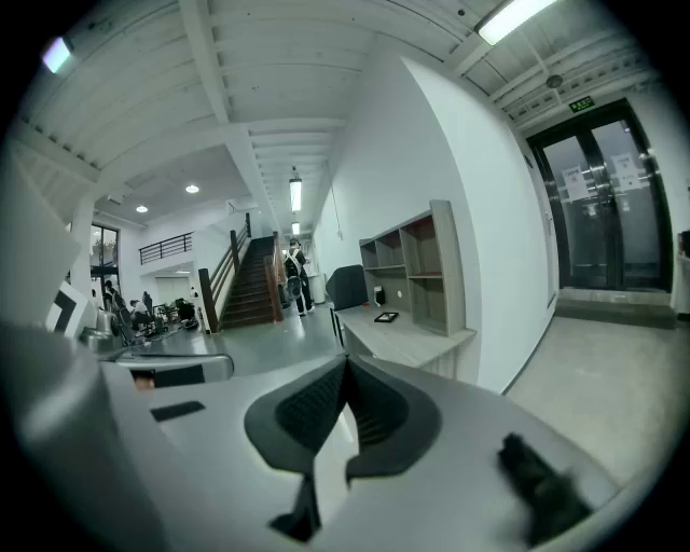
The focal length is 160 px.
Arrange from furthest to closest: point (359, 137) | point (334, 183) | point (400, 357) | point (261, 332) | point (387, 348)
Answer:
point (261, 332) > point (334, 183) > point (359, 137) > point (387, 348) > point (400, 357)

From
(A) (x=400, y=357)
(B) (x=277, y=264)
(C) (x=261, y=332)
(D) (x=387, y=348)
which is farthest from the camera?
(B) (x=277, y=264)

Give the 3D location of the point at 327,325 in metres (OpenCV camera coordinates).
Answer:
(-0.329, 0.751, 2.493)

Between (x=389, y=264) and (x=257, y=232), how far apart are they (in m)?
4.618

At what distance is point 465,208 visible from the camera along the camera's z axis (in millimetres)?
581

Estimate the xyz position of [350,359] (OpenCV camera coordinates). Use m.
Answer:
(0.002, 0.054, 0.100)

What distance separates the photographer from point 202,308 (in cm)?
262.8

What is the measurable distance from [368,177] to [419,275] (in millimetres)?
1039

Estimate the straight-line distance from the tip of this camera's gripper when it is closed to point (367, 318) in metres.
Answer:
1.068

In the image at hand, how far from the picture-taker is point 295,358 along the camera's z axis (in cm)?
161.0

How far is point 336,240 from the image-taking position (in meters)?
2.735

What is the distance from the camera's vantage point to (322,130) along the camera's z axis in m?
1.720

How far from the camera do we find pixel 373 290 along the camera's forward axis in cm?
148.1

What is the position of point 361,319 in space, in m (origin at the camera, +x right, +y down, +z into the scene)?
(0.096, 0.300, 1.129)

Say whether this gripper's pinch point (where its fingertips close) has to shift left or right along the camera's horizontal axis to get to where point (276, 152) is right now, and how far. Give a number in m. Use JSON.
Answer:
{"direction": "left", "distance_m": 1.036}

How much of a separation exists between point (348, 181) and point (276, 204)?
8.087ft

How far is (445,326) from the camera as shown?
75.8 cm

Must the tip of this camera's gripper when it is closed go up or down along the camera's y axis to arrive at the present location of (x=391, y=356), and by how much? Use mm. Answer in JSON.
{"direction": "down", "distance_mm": 267}

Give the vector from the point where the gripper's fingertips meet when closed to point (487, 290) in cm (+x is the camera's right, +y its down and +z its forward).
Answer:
(59.9, 0.3, 46.1)

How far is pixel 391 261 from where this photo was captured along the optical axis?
1.190 m

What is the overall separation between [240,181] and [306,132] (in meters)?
2.114

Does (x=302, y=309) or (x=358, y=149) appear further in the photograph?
(x=302, y=309)

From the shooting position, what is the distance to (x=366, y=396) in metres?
0.084

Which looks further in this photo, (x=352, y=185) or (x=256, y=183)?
(x=256, y=183)

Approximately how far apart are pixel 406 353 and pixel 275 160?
2915 mm

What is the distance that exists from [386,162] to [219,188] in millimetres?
3700

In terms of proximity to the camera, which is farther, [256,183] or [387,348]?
[256,183]
